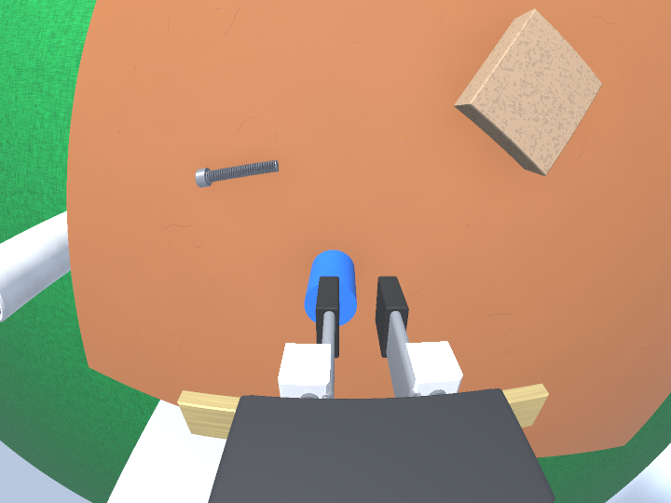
Depth-wise, of point x=102, y=182 and the box @ x=530, y=92, the nearer is the box @ x=530, y=92.
Comparing the bolt @ x=234, y=172 with point x=480, y=79, the object at greater depth is the bolt @ x=234, y=172.
Measured from the camera, point x=226, y=382 is 10.8 inches away.
From the look of it, the cylinder @ x=337, y=267 is 7.7 inches from the camera.
In this image, the depth of point x=163, y=190 is roughly 8.1 inches.
In this image, the depth of point x=595, y=150 is roughly 7.2 inches.
